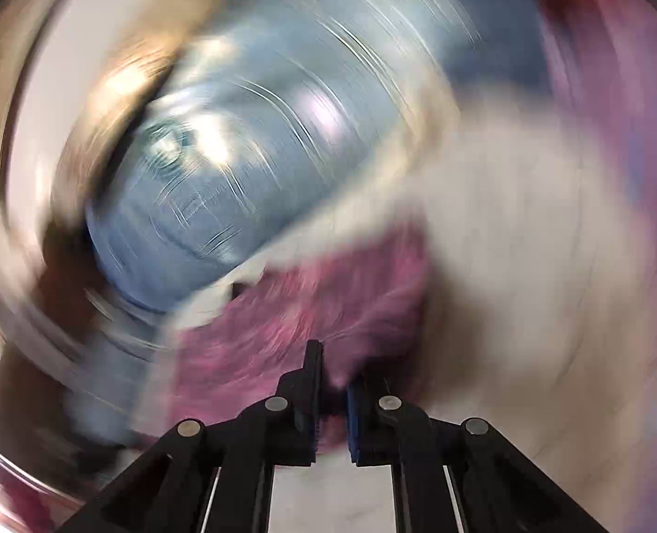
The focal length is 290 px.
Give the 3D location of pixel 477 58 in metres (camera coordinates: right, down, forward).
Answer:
(0.207, -0.291, 0.277)

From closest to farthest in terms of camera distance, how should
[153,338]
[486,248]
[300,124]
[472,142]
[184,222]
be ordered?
[486,248] < [472,142] < [300,124] < [184,222] < [153,338]

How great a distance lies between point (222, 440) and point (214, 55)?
0.525 meters

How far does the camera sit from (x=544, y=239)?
17.2cm

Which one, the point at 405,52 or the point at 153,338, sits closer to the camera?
the point at 405,52

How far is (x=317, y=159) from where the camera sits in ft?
1.390

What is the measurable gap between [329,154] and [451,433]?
1.353 feet

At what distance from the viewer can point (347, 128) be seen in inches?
15.27

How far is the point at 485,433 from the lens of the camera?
0.063 meters

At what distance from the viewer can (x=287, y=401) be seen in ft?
0.265

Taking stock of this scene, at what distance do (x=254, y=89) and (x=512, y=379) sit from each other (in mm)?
486

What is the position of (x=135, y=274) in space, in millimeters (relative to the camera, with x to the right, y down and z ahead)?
(-517, 19, 639)

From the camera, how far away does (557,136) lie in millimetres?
185

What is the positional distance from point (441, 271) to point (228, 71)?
438 mm

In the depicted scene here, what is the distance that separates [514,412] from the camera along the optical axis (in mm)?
130

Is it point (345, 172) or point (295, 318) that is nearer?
point (295, 318)

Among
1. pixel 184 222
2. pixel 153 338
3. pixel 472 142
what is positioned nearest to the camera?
pixel 472 142

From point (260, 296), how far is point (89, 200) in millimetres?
570

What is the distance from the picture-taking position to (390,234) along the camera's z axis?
0.290m

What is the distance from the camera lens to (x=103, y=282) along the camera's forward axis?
708 millimetres

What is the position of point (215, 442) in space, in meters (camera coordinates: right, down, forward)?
(-0.034, 0.052, 0.068)

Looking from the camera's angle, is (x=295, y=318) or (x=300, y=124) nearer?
(x=295, y=318)

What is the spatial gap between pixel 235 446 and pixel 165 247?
63.2 cm
